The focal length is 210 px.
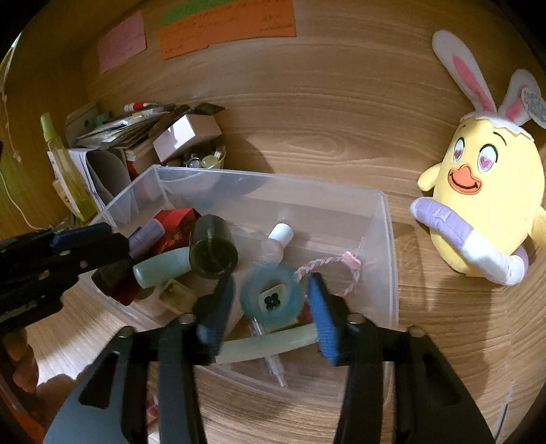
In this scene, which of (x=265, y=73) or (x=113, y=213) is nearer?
(x=113, y=213)

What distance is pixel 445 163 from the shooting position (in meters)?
0.17

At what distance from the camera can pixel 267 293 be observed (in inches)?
5.93

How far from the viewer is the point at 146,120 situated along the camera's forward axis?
0.717ft

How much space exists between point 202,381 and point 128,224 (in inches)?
6.97

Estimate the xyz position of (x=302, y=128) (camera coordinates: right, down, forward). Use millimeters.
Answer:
(45, -132, 259)

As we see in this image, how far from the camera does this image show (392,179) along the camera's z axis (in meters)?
0.26

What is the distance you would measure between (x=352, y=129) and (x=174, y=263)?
10.12 inches

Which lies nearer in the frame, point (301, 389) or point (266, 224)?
point (301, 389)

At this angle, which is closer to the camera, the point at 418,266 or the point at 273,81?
the point at 418,266

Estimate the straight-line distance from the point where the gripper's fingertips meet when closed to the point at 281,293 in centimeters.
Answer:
2.7

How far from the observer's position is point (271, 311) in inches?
5.61

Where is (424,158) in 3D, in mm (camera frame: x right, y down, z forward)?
(215, -94, 224)

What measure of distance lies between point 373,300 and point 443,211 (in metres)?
0.11

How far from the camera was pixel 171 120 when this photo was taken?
0.23m

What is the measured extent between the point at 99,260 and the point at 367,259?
206 mm

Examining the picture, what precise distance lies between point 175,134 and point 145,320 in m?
0.22

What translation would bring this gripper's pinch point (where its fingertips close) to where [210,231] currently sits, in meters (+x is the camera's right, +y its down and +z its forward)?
(-0.050, -0.033, 0.040)

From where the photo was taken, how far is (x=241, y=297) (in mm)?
148

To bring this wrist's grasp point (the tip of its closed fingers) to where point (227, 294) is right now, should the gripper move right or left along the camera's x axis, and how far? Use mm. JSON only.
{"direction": "left", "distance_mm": 21}

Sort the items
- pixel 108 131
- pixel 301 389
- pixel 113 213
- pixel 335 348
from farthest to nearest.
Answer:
pixel 108 131, pixel 113 213, pixel 301 389, pixel 335 348

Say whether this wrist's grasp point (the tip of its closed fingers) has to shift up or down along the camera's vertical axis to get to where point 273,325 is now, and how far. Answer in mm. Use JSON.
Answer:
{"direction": "down", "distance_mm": 32}

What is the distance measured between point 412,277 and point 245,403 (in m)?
0.19

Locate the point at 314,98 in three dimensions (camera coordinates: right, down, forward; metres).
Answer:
(0.056, -0.161, 0.225)

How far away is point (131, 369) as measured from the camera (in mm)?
47

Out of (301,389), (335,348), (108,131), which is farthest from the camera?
(108,131)

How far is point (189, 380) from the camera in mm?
46
